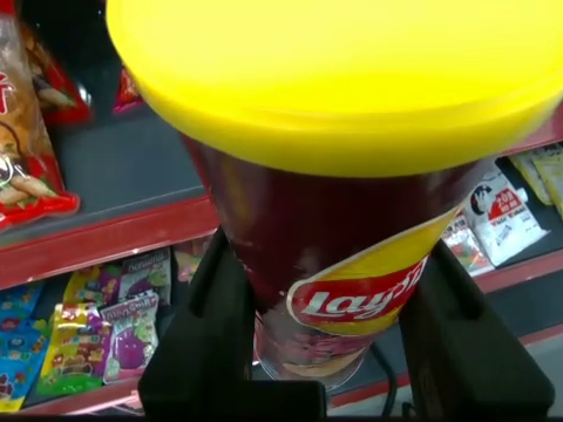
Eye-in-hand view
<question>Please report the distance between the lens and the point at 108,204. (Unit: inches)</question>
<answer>14.4 in</answer>
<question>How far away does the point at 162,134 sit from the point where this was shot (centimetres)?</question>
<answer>42.8 cm</answer>
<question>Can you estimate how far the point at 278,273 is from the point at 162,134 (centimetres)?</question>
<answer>39.3 cm</answer>
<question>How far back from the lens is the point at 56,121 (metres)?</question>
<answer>0.465 m</answer>
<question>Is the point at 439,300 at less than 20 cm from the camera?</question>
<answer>yes</answer>
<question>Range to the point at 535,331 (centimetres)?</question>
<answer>103.8 cm</answer>
